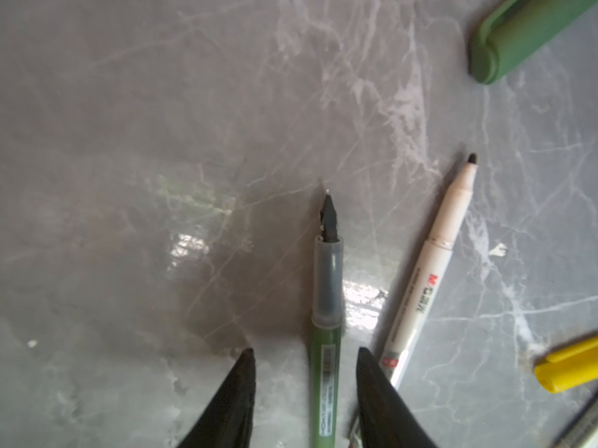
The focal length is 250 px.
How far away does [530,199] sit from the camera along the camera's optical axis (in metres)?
0.10

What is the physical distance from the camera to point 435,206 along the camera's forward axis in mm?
95

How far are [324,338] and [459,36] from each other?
10.7 centimetres

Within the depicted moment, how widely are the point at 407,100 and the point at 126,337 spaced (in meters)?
0.13

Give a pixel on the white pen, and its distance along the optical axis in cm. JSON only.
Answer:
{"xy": [434, 252], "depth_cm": 9.1}

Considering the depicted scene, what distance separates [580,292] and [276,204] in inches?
5.79

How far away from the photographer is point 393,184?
91 millimetres

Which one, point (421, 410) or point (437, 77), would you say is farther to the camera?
point (421, 410)

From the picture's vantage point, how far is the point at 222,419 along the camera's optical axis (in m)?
0.07

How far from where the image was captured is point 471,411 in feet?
0.42

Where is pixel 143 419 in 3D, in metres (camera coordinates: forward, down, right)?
(0.106, 0.075, -0.064)

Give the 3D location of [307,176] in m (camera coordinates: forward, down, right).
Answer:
(0.087, -0.015, 0.003)

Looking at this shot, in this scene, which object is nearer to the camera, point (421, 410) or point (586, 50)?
point (586, 50)

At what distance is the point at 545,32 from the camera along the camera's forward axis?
2.90 inches

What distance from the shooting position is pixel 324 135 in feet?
0.28

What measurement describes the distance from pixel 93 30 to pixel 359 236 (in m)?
0.10

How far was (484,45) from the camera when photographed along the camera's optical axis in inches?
2.94

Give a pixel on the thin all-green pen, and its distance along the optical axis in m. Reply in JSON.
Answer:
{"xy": [323, 368], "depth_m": 0.097}
